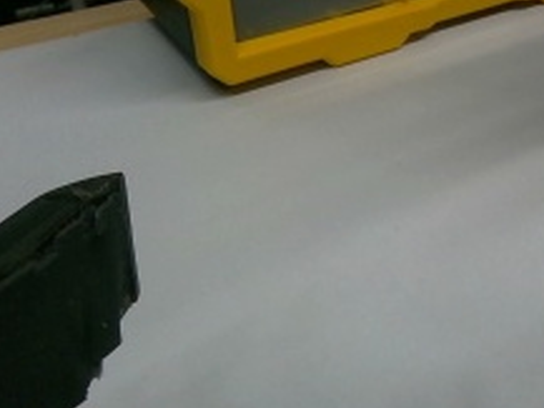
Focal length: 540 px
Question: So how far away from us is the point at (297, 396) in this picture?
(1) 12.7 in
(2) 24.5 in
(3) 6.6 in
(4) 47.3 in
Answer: 3

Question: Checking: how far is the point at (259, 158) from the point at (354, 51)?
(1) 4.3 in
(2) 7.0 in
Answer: 1

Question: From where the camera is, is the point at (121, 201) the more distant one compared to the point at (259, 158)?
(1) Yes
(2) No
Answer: 2

